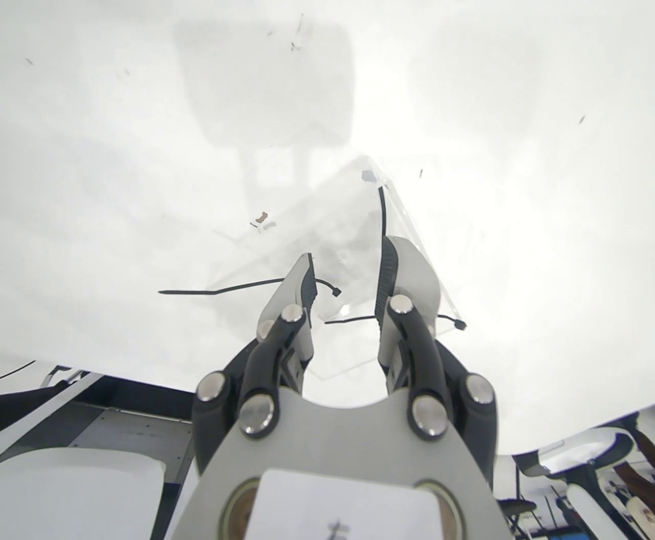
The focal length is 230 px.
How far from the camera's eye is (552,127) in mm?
111

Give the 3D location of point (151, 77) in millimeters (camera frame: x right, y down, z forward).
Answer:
(-80, -71, 93)

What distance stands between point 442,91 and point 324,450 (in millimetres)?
137

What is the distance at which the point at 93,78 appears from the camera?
92 millimetres

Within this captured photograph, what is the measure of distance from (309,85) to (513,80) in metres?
0.089

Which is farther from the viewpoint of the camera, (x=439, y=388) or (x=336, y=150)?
(x=336, y=150)

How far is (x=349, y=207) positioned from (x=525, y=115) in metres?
0.094

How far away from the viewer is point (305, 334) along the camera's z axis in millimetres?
83

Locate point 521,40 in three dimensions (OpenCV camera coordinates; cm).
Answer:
(7.1, -8.7, 9.3)

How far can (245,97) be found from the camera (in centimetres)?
9.9

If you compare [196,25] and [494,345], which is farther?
[494,345]

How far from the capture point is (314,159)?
114 mm

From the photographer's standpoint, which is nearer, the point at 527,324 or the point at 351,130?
the point at 351,130

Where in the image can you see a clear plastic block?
(327, 230)

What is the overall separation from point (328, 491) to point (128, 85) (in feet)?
0.507

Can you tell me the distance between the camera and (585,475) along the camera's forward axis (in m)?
1.511

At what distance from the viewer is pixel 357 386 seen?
9.12 inches

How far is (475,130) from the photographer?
0.110 metres
